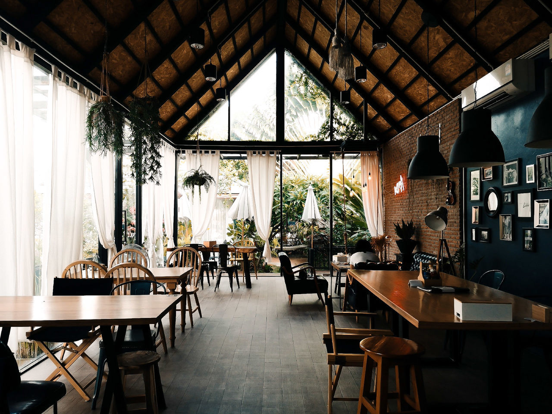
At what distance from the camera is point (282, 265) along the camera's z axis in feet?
19.9

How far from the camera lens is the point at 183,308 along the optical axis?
4855 mm

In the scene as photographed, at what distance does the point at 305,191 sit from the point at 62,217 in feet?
23.9

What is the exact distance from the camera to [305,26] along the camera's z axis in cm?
834

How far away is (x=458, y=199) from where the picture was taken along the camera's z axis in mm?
5828

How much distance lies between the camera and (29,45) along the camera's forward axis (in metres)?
3.88

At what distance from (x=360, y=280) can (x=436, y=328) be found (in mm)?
1836

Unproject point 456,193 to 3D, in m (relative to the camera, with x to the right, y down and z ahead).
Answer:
(2.80, -0.20, 5.88)

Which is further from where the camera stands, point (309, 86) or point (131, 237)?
point (309, 86)

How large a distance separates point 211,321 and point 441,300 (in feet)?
10.9

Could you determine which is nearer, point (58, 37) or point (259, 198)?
point (58, 37)

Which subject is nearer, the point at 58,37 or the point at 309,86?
the point at 58,37

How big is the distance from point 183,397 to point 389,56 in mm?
6510

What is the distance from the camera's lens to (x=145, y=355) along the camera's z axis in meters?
2.55

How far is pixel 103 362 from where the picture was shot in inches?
112

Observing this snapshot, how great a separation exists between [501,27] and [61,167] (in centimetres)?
543

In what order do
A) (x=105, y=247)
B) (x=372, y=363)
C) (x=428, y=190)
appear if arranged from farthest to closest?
(x=428, y=190) > (x=105, y=247) > (x=372, y=363)

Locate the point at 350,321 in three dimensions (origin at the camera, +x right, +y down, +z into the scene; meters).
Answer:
(1.03, 1.58, 5.24)

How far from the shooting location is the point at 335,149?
934 cm

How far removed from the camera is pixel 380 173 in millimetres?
9383

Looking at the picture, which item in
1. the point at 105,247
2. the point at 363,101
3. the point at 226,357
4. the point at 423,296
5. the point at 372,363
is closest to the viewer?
the point at 372,363

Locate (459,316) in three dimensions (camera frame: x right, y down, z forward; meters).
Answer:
(1.14, 0.68, 2.36)

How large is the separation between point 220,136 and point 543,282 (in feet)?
23.6
